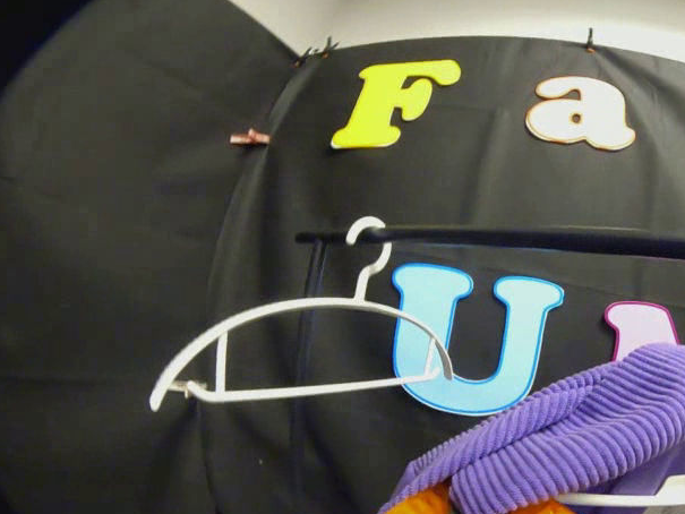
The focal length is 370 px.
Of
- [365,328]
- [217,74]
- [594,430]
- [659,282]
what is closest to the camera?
[594,430]

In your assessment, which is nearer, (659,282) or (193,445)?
(659,282)

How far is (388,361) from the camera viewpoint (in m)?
0.694

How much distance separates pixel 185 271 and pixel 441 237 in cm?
74.7

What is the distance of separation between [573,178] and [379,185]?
0.410 metres

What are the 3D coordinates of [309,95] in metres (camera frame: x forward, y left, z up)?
(1.041, 0.147, 0.566)

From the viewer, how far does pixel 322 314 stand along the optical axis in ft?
2.646

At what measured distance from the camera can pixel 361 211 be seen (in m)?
0.801

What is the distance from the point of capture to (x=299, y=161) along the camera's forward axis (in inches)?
37.42

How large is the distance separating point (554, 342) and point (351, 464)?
537 mm

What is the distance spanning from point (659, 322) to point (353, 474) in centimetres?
73.8

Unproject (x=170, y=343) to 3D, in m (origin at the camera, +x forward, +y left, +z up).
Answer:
(0.792, 0.438, -0.208)

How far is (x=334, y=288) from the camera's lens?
802mm

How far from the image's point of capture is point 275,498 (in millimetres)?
763

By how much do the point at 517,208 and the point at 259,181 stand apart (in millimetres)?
699

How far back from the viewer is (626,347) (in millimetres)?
452

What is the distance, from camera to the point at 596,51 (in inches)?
24.38

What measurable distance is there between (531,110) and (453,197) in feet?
0.961

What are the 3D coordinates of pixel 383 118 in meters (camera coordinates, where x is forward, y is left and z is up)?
(0.842, -0.074, 0.390)

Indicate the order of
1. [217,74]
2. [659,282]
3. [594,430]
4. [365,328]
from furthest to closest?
[217,74] > [365,328] > [659,282] > [594,430]

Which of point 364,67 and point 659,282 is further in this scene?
point 364,67

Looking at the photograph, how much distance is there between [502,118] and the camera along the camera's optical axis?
683 mm

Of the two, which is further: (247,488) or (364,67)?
(364,67)
